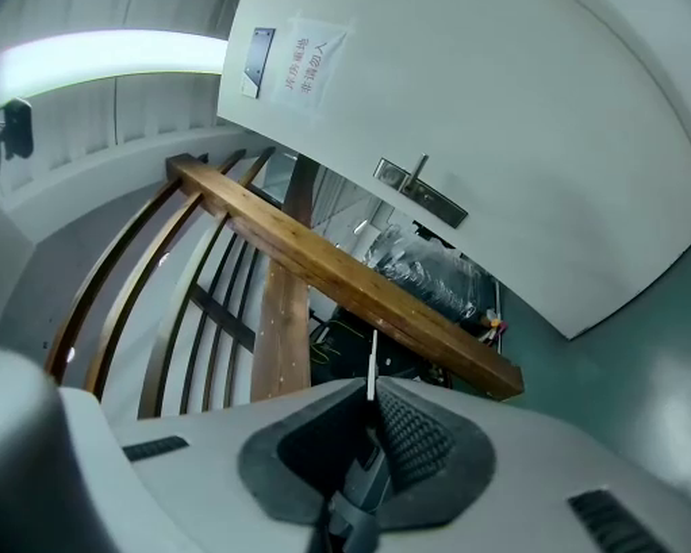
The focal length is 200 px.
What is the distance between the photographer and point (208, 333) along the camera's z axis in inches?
71.30

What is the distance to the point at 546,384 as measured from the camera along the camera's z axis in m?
0.62

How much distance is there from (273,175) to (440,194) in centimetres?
439.5

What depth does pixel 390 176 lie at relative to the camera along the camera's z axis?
0.64m

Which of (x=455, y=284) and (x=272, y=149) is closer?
(x=455, y=284)

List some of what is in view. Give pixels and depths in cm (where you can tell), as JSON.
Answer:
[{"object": "lock plate", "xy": [403, 177], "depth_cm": 62.0}, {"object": "key", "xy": [372, 360]}]

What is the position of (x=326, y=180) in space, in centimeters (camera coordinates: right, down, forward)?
(-34.2, -162.6, 331.5)

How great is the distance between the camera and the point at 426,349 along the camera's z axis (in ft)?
2.71

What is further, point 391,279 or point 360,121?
point 391,279

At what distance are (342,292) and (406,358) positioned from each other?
2.715ft

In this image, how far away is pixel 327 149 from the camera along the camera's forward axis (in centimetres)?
68.2

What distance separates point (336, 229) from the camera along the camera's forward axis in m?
4.44

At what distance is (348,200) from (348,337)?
12.239 ft

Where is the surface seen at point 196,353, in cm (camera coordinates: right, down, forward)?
(-138.5, 69.3, 163.6)

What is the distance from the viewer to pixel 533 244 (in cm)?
51.7

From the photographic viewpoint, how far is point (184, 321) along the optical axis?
5.809ft

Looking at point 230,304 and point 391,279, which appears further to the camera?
point 230,304

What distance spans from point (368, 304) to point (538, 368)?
953 millimetres
